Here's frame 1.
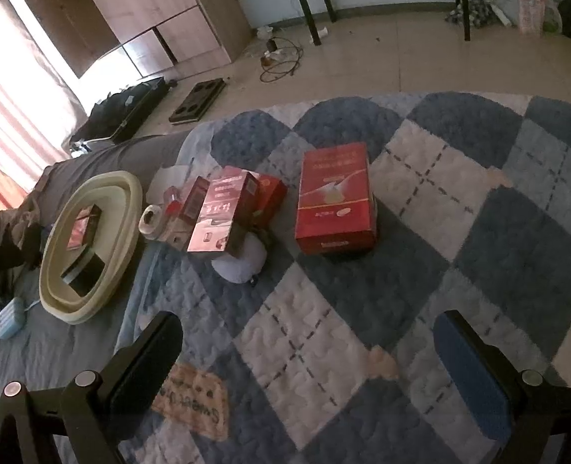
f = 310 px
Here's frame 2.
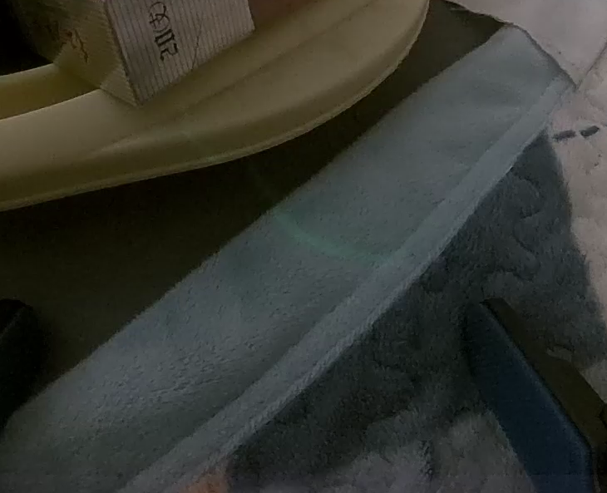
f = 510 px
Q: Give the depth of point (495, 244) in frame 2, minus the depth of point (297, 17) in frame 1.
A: -64.0 in
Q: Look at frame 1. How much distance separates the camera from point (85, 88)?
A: around 72.1 in
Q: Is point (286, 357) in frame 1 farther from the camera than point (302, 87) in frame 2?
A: yes
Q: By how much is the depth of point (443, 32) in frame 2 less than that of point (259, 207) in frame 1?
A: 6.4 in
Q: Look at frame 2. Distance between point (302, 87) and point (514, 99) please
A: around 2.6 in
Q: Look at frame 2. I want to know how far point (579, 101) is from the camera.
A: around 5.5 in
